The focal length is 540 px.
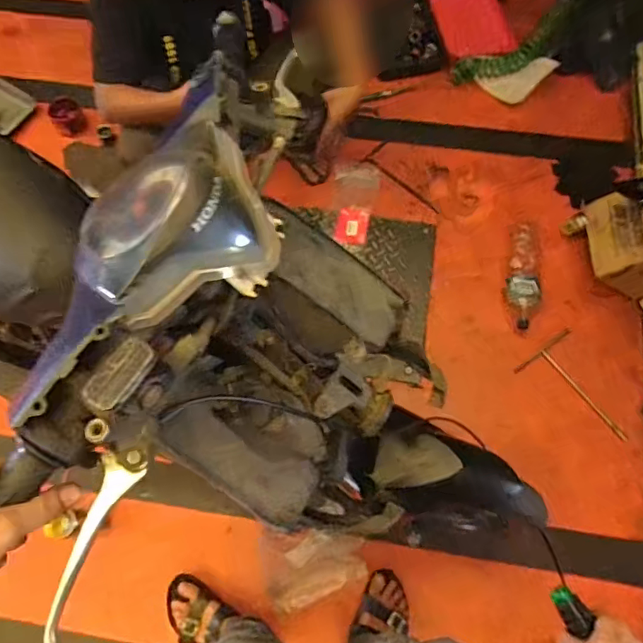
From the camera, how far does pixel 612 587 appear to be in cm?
129.5

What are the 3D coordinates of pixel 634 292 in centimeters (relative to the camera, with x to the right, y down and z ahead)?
(86.1, -7.9, 147.0)

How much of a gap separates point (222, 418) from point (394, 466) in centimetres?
41.8

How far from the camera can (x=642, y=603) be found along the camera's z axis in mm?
1270

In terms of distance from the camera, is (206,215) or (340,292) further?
(340,292)

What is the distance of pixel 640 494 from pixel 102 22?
5.727 ft

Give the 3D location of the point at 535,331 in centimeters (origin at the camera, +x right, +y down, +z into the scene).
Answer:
(60.4, 2.7, 150.8)

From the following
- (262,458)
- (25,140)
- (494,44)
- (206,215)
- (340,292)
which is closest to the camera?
(206,215)

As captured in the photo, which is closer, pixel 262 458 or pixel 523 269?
pixel 262 458

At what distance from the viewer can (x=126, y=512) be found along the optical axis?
138.5 centimetres

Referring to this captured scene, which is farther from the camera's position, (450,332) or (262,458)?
(450,332)

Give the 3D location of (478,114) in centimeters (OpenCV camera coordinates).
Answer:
(58.0, -76.6, 198.4)

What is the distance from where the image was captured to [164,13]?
1.323m

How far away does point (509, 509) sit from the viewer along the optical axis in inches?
42.70

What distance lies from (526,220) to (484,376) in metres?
0.526

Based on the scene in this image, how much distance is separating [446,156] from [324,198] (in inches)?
16.91

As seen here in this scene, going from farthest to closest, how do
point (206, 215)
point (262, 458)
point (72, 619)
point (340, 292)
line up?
point (72, 619), point (340, 292), point (262, 458), point (206, 215)

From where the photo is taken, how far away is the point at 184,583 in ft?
4.061

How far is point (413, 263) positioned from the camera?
1.654m

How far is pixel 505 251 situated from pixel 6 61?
212.4 cm

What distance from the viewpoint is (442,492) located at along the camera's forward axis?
3.837ft

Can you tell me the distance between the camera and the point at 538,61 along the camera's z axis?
1988 millimetres

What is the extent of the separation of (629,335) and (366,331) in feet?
3.650
